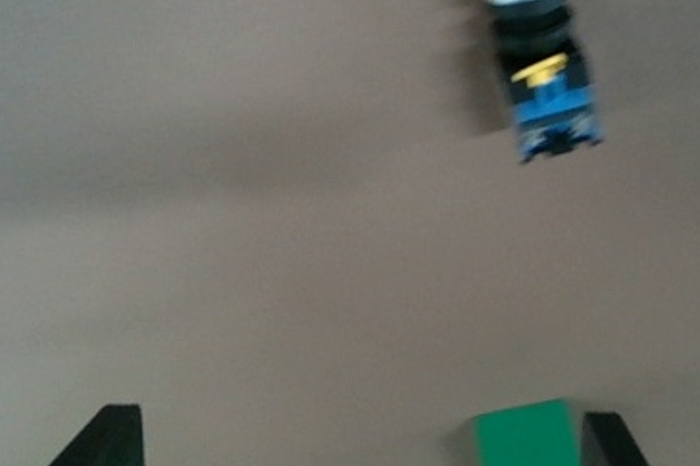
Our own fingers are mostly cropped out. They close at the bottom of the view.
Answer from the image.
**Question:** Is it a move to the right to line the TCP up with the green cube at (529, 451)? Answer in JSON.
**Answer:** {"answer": true}

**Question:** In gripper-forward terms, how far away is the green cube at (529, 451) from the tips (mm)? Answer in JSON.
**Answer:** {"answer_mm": 198}

